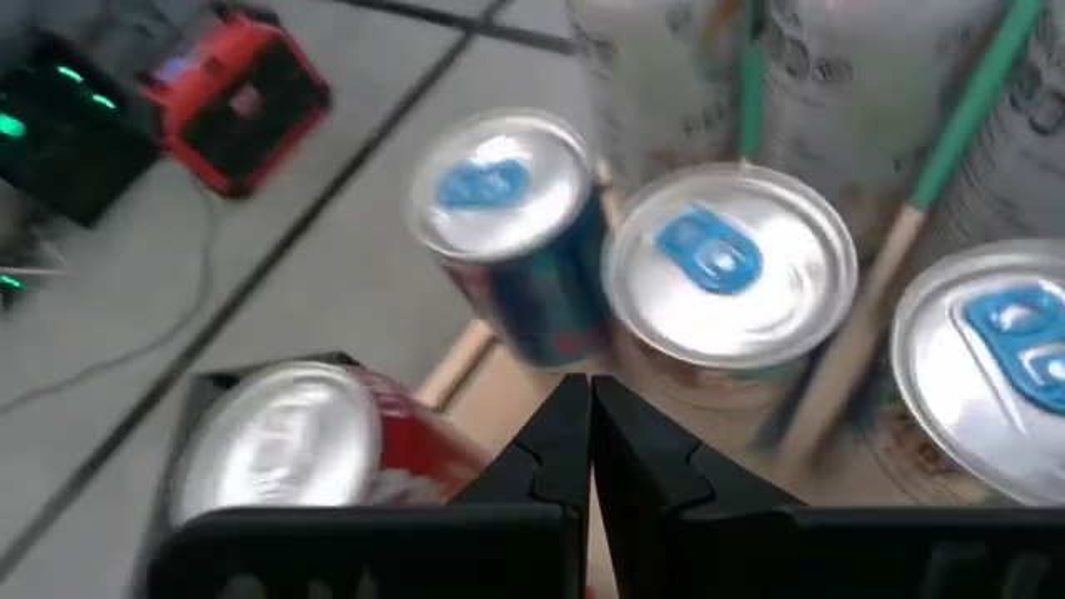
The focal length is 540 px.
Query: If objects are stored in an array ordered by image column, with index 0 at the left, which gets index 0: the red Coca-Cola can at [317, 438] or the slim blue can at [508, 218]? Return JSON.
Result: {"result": "the red Coca-Cola can"}
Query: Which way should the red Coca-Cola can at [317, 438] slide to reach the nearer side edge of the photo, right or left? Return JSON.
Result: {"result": "left"}
